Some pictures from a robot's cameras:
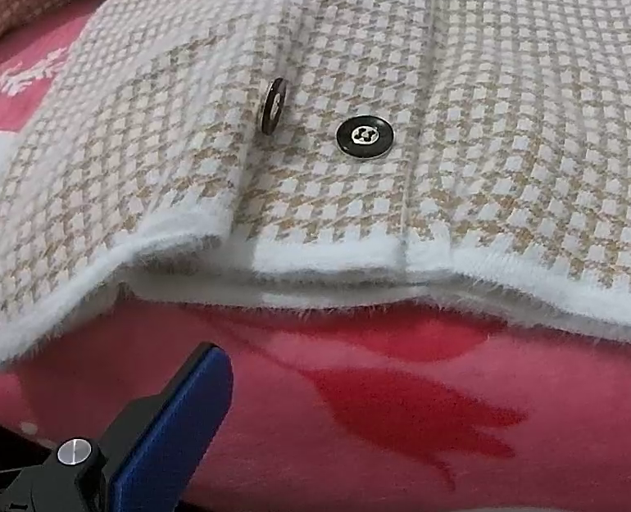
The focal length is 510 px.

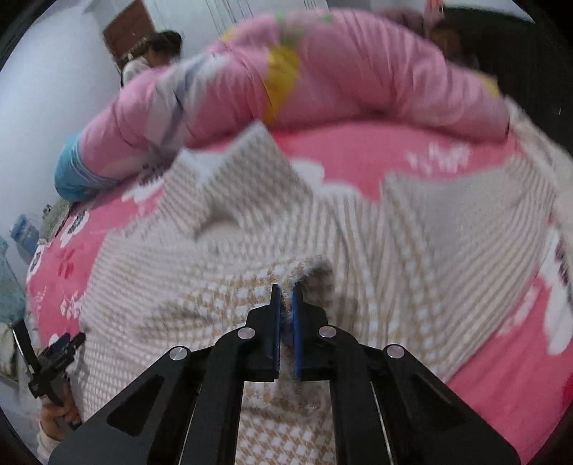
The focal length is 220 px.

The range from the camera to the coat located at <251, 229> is 22.8 centimetres.
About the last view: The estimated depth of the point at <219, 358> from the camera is 6.3 centimetres.
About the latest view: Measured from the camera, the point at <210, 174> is 23.5 centimetres away.
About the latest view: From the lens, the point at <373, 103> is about 35.3 centimetres away.
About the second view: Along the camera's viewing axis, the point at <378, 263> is 16.6 centimetres out.
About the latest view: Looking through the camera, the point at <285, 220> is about 21.9 centimetres away.
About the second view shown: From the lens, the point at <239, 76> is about 33.3 centimetres away.
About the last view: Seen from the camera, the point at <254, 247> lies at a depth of 20.8 centimetres.
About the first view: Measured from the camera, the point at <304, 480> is 19.2 centimetres away.
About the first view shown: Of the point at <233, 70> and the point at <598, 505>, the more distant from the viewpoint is the point at <233, 70>.
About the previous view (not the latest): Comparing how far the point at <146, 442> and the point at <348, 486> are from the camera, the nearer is the point at <146, 442>.
